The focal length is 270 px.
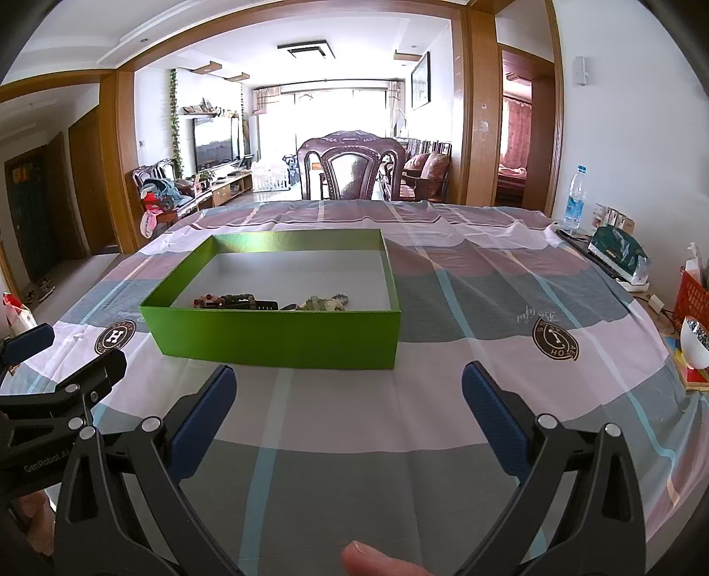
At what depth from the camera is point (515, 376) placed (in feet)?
0.800

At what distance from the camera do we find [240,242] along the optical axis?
411mm

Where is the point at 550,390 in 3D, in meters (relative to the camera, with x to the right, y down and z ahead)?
(0.213, 0.109, 0.220)

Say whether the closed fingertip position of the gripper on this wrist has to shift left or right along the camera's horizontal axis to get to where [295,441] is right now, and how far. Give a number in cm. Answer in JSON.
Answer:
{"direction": "left", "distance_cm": 4.8}

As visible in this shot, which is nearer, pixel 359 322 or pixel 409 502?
pixel 409 502

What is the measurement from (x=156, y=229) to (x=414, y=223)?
3.280 m

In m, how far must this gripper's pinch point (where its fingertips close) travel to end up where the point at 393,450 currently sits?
0.117

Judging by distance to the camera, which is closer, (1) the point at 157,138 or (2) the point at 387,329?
(2) the point at 387,329

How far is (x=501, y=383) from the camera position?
0.784 feet

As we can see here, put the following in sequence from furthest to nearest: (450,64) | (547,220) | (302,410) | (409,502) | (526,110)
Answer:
(526,110) > (450,64) > (547,220) > (302,410) > (409,502)

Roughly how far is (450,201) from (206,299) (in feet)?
8.390

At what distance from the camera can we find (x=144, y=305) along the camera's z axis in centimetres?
24.0

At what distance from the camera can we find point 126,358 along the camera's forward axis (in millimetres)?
256

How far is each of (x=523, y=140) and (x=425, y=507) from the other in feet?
21.723

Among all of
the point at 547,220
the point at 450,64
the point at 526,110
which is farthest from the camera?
the point at 526,110

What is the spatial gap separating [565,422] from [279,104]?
6.479 metres

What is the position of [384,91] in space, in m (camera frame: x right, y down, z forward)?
(0.711, -4.199, 4.718)

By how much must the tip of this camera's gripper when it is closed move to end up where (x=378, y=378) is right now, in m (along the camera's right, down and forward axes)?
(0.026, 0.052, 0.129)

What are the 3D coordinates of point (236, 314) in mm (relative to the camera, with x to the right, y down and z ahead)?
(-104, 24, 231)

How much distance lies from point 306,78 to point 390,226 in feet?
19.216

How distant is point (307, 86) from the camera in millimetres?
4672

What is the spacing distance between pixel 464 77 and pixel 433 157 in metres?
1.057

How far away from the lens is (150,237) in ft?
8.635

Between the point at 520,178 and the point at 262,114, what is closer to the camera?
the point at 520,178

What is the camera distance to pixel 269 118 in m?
4.974

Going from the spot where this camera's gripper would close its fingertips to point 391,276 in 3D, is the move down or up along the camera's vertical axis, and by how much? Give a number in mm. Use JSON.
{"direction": "up", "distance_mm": 49}

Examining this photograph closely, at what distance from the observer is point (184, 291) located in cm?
32.7
